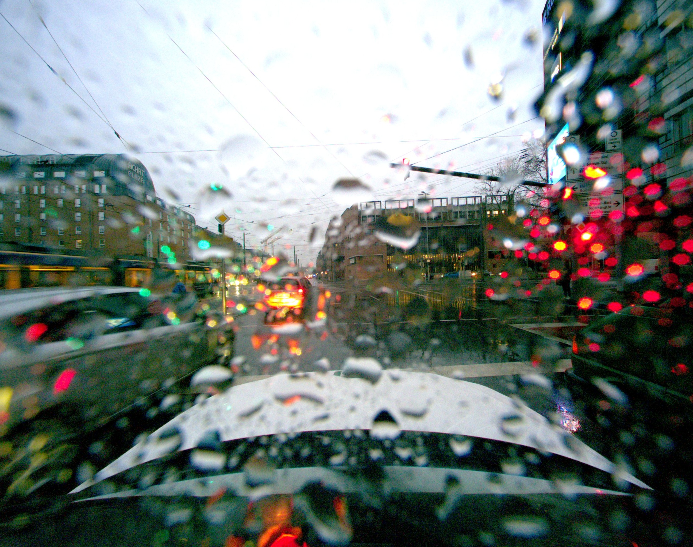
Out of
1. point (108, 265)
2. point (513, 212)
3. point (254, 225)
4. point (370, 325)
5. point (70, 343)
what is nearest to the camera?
point (70, 343)

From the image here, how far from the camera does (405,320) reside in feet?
27.0

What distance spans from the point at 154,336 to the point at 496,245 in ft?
239

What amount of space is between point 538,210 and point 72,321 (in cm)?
1636

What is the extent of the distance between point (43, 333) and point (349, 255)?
241 ft

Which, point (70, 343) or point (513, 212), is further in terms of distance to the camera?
point (513, 212)

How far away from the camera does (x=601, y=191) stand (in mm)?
11788

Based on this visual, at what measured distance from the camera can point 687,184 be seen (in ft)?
32.7

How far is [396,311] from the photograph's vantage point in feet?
33.5

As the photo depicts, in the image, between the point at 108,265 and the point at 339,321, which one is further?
the point at 108,265

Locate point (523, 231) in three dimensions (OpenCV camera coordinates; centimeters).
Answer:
(890, -204, 1337)

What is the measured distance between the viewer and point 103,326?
241 centimetres

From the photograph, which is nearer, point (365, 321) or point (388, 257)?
point (365, 321)

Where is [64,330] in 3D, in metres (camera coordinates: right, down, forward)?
(-2.60, 0.52, 2.35)

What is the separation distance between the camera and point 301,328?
944 cm

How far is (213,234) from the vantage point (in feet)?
34.5

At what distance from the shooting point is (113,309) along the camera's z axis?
251 cm

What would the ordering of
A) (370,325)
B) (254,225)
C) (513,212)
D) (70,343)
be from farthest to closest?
1. (513,212)
2. (254,225)
3. (370,325)
4. (70,343)

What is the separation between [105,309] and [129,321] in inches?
9.0

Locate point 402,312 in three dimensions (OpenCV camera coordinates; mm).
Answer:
(1957, 1550, 9917)

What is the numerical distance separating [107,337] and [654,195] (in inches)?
689

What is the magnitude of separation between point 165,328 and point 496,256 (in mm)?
87587

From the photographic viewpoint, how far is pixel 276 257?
31.5 feet
